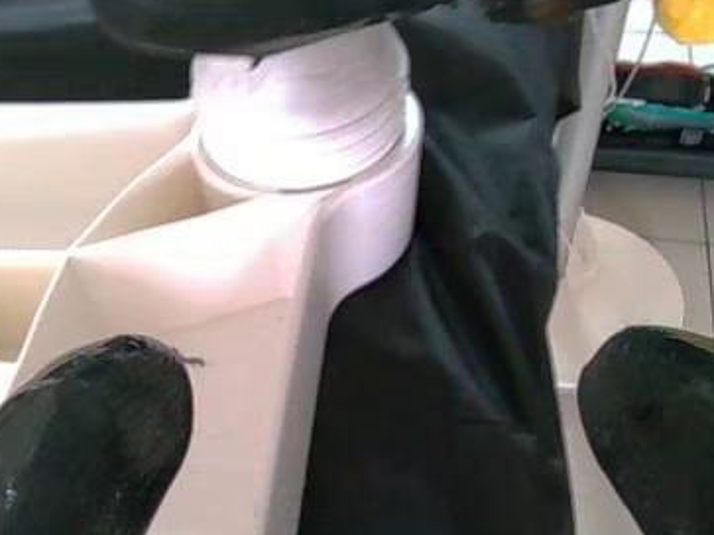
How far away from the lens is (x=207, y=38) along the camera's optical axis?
12.8 centimetres

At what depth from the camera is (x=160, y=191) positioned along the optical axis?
0.17m

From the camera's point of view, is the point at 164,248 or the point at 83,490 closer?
the point at 83,490

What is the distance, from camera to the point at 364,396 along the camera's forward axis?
0.17 m

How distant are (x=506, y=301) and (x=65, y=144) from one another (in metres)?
0.11

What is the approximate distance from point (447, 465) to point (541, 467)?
0.02 m

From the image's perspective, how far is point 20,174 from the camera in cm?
17.7

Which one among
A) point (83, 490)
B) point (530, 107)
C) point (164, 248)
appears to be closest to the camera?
point (83, 490)

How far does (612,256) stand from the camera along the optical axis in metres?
0.95

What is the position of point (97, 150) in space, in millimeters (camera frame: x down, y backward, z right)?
(-26, -180, -59)

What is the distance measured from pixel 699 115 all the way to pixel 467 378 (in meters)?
0.88

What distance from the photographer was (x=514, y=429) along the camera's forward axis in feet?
0.52

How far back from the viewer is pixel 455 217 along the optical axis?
0.20 meters

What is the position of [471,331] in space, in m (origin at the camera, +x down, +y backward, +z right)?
(0.015, -0.180, 0.025)

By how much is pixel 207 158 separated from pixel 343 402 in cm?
5.9

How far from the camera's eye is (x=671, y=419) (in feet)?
0.27

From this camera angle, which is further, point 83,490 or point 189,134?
point 189,134

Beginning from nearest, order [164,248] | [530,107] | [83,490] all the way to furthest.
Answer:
[83,490] → [164,248] → [530,107]

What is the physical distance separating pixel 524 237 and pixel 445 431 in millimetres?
61

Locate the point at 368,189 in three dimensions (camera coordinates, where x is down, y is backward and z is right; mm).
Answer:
(-16, -165, 2)

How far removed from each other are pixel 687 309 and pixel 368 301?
806 millimetres

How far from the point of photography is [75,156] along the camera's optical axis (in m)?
0.18
